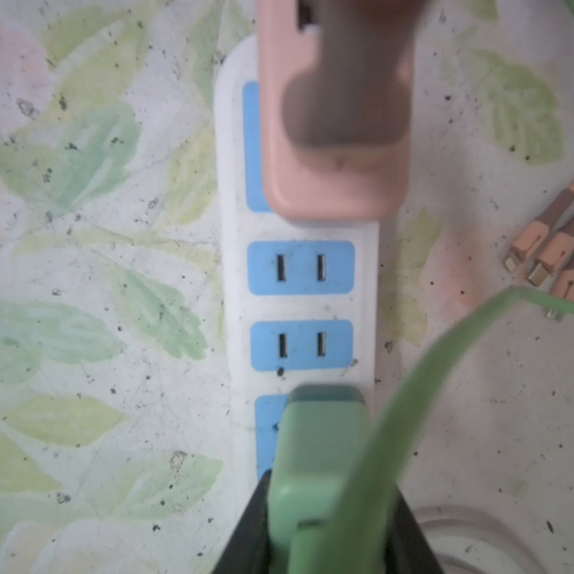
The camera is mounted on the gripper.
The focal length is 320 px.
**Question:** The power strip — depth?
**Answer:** 4.1 inches

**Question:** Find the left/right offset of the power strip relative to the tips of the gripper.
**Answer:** 0.3 inches to the left

